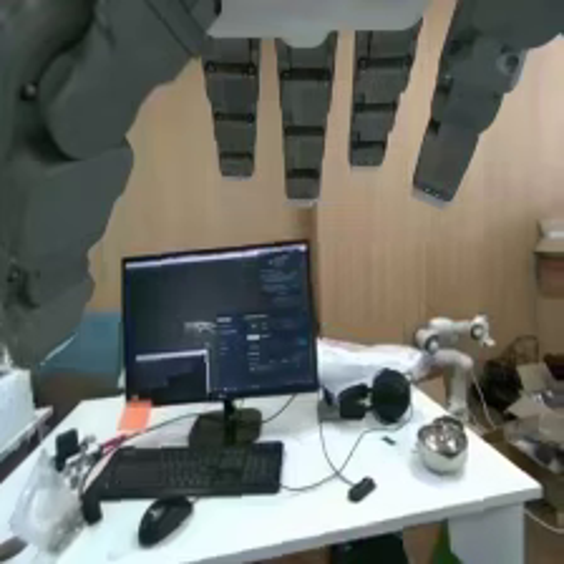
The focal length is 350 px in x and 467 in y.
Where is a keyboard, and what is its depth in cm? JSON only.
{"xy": [132, 472], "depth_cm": 81.6}
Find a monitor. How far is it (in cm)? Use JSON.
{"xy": [225, 326], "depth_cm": 97.0}
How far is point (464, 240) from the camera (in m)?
2.769
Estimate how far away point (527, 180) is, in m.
2.830
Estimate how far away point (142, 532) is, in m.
0.631
